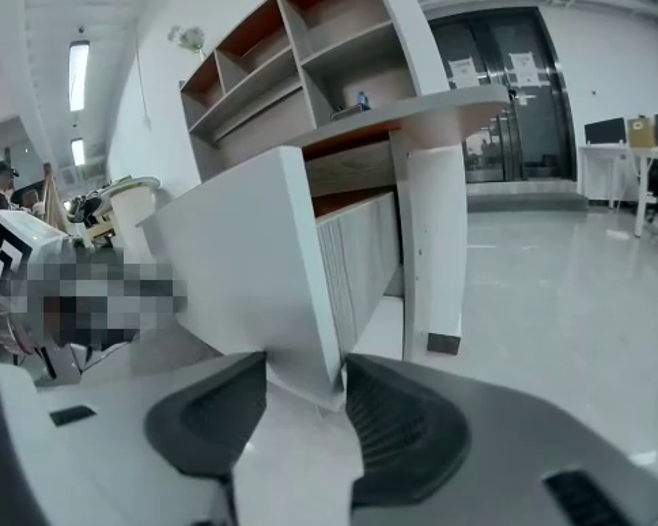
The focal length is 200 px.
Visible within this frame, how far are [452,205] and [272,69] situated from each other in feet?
1.778

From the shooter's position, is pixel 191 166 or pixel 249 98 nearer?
pixel 249 98

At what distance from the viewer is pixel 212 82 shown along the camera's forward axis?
514mm

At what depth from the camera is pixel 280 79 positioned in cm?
42.0

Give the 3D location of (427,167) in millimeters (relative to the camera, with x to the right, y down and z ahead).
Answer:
(229, -214, 426)

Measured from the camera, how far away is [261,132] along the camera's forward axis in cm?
56.2

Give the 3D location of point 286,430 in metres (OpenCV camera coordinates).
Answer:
(-0.103, 0.450, 0.457)

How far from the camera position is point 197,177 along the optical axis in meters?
0.873

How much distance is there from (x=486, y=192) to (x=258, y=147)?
2.549 meters

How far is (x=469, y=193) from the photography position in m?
2.121

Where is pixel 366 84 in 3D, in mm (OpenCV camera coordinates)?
(96, -407, 380)

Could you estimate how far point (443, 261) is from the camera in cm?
51.2

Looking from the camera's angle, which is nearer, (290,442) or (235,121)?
(290,442)

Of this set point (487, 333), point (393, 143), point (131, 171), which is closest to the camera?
point (393, 143)

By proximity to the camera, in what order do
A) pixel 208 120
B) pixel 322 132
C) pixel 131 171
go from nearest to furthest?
pixel 322 132, pixel 208 120, pixel 131 171

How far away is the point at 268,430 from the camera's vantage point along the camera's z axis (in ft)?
1.506

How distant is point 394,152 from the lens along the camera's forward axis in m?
0.149

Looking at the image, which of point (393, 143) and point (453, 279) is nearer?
point (393, 143)

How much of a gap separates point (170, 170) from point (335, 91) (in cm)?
118.3

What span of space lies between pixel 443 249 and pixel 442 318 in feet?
0.734

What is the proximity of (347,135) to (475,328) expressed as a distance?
0.824 metres

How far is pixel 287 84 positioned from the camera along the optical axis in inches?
17.07
